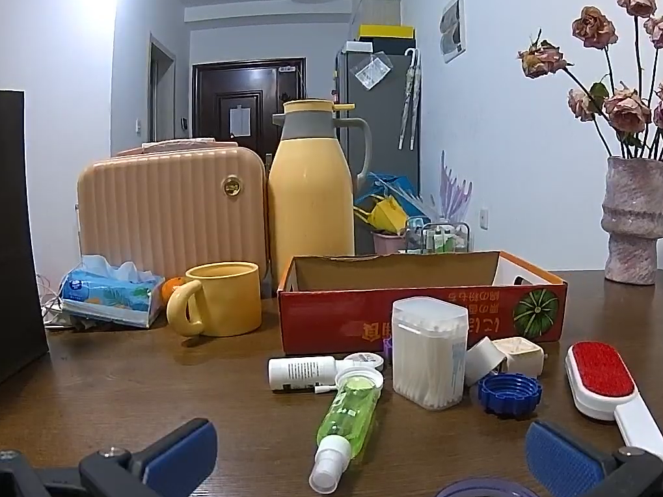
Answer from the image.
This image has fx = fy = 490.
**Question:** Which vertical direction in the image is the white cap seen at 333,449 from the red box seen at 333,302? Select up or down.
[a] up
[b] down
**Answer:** b

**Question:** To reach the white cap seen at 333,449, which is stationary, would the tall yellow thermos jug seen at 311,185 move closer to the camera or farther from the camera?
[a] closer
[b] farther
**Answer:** a

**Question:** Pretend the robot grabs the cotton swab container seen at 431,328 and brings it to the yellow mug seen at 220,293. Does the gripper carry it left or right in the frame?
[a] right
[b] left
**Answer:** b

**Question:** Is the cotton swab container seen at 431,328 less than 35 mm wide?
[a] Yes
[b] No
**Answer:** b

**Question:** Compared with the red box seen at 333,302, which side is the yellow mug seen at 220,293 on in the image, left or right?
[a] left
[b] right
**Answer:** a

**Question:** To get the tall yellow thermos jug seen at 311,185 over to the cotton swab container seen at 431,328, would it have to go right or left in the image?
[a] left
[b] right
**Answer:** b

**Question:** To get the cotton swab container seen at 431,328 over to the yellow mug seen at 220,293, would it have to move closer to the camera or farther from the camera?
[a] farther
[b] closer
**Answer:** a

